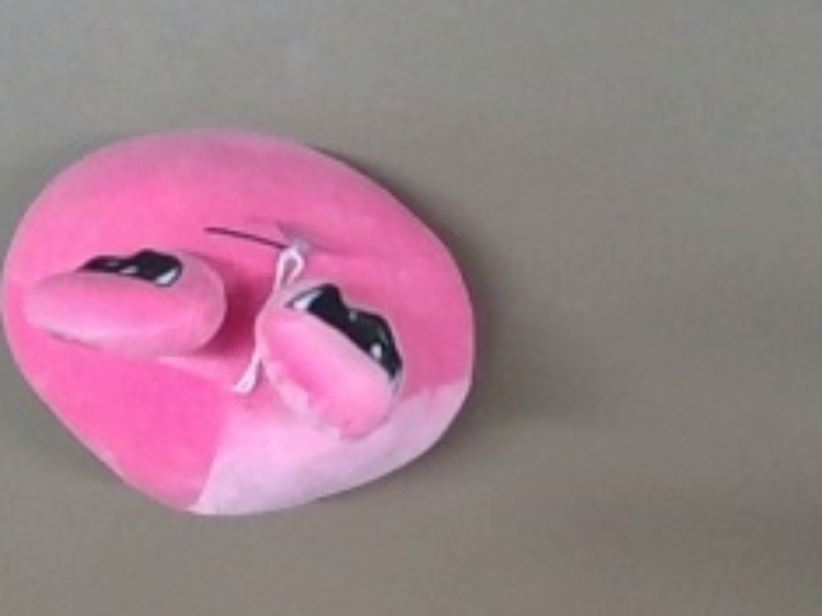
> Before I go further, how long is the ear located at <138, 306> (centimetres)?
around 6.4cm
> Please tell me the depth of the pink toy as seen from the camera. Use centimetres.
around 45.3cm
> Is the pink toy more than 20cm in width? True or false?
false
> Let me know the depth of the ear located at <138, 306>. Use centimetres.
around 42.2cm
